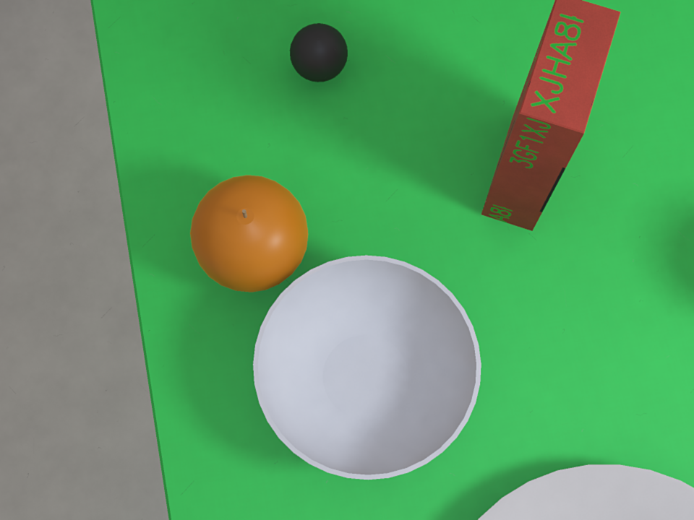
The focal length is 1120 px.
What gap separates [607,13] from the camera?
66.1 cm

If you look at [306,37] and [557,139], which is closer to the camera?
[557,139]

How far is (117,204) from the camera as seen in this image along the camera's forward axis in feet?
5.23

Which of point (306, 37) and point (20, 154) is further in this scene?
point (20, 154)

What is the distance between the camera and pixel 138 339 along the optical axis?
1.54m

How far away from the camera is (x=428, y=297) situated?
0.77 metres

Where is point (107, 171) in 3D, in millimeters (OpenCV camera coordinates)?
(-343, -127, 1609)

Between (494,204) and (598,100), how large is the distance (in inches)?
5.12

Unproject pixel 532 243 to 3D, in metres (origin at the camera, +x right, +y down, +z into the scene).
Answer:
(0.133, -0.012, 0.808)

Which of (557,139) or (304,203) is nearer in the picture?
(557,139)

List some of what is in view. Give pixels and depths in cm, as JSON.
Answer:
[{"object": "ball", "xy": [318, 52], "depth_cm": 80.5}]

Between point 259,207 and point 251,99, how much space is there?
0.13m

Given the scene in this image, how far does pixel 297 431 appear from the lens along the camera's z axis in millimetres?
744

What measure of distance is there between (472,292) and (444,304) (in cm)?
4.6

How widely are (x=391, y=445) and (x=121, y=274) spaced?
34.95 inches

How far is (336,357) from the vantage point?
2.554 feet

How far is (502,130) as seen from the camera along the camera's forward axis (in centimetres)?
83.3

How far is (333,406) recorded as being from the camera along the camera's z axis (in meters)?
0.77
